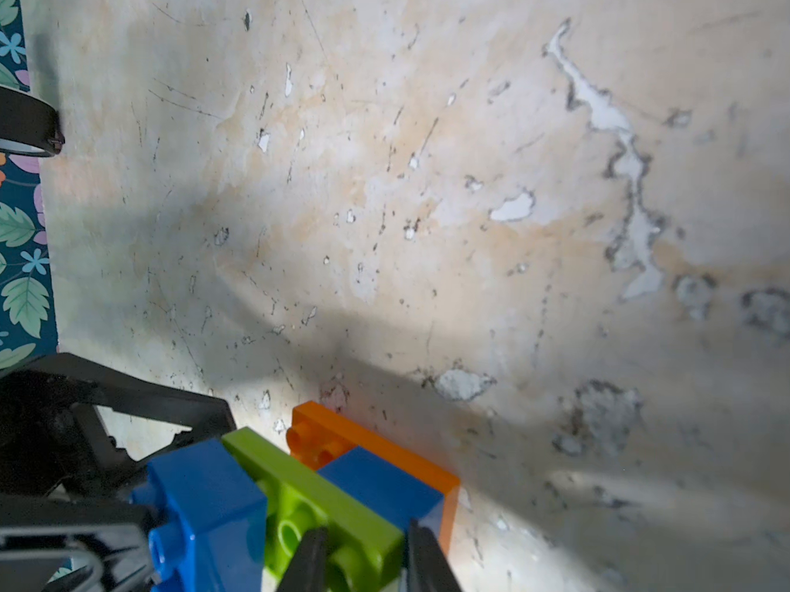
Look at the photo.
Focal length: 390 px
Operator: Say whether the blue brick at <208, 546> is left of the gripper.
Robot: Yes
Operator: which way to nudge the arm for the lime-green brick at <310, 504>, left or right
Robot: left
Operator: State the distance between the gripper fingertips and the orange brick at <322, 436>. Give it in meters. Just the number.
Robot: 0.041
